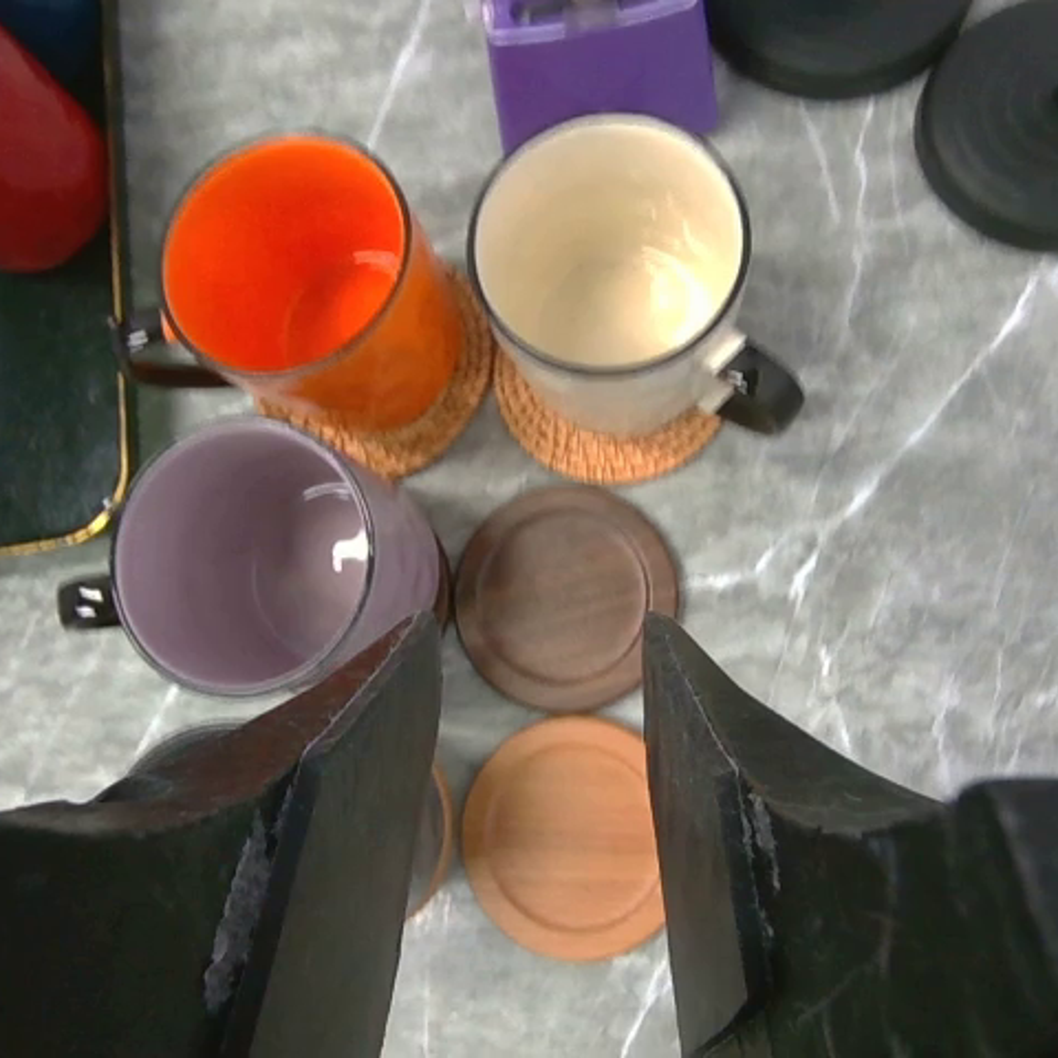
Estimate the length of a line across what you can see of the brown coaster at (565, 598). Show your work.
True size ≈ 9.1 cm
Edge pixels: (505, 697), (619, 496)
Size in pixels = √((619 − 505)² + (697 − 496)²) = 231 px
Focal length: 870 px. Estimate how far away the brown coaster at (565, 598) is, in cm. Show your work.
Distance = focal length × true size / size in pixels = 870 × 9.1 / 231 = 34.3 cm
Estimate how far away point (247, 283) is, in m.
0.332
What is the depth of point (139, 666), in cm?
36.9
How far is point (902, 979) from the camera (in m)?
0.040
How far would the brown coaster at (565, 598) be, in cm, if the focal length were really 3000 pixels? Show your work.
Distance = focal length × true size / size in pixels = 3000 × 9.1 / 231 = 118.2 cm
